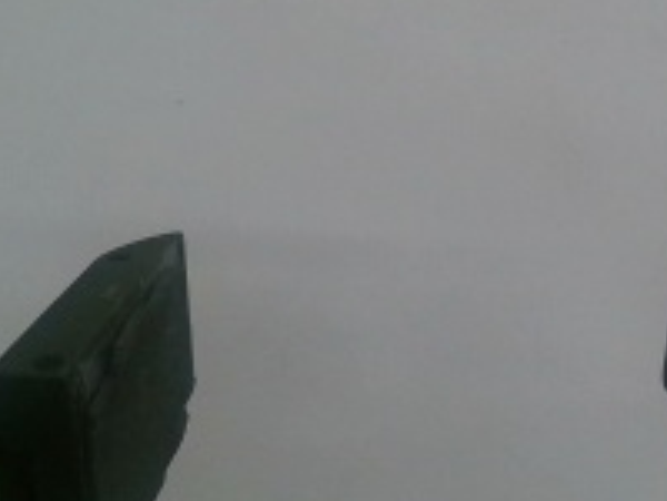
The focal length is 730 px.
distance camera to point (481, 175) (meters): 0.222
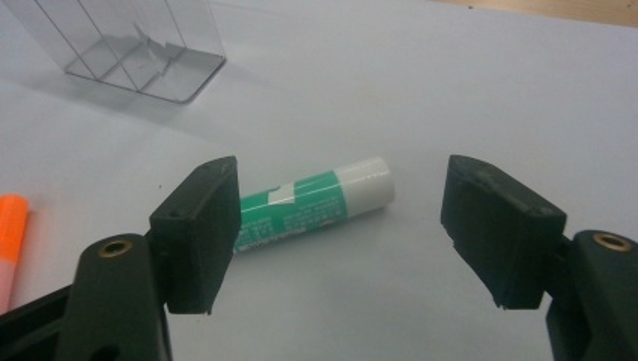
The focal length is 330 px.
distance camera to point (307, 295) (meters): 0.155
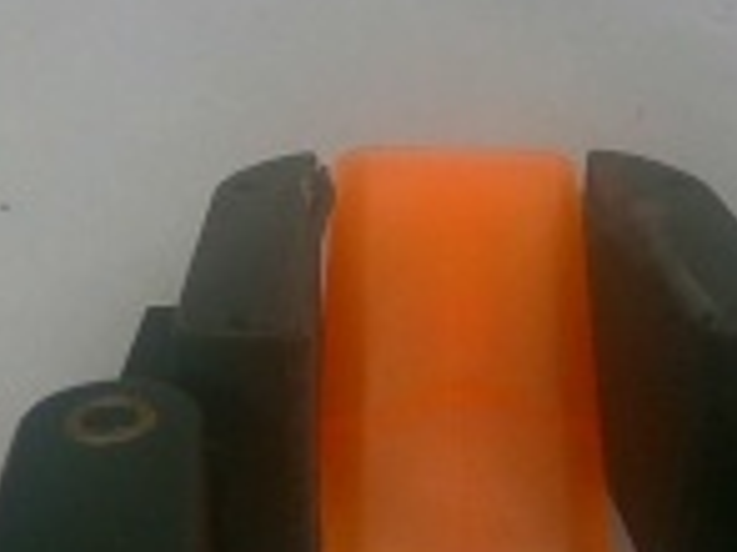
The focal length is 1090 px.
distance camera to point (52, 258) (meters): 0.117
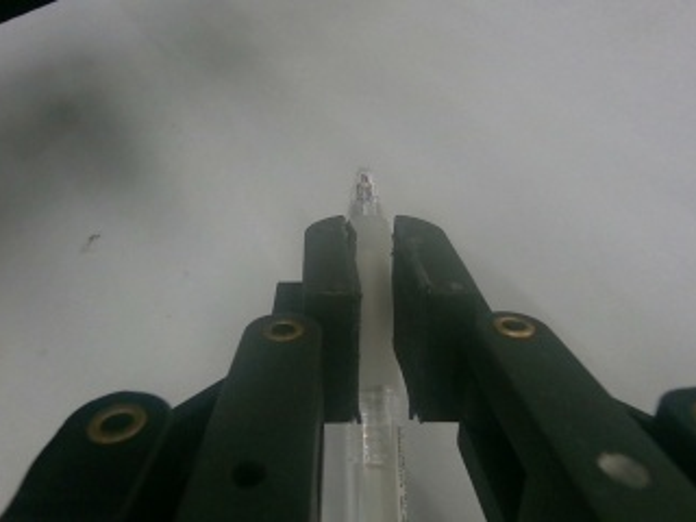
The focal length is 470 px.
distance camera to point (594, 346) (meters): 0.128
